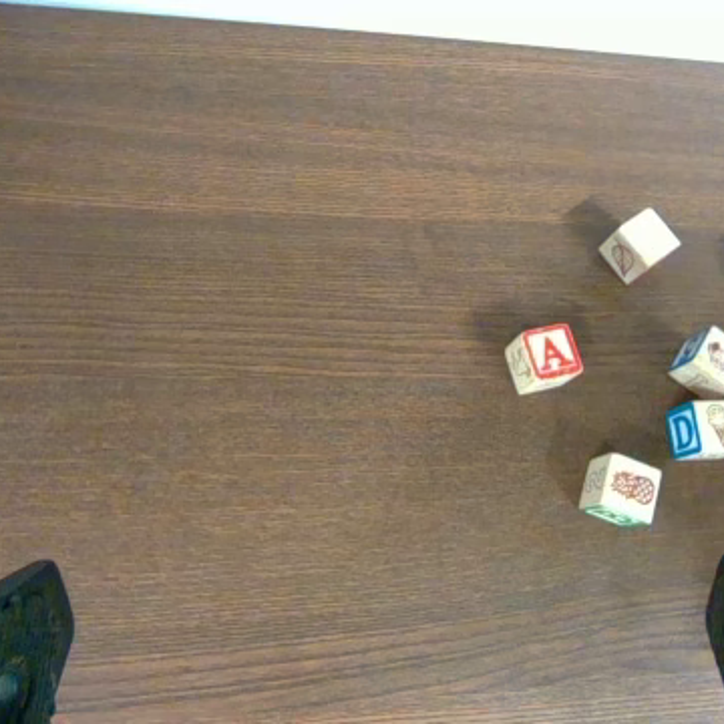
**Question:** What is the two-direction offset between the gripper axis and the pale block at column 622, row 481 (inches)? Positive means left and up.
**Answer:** (-4.9, -5.5)

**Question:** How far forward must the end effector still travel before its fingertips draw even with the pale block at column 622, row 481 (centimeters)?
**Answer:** 21.9

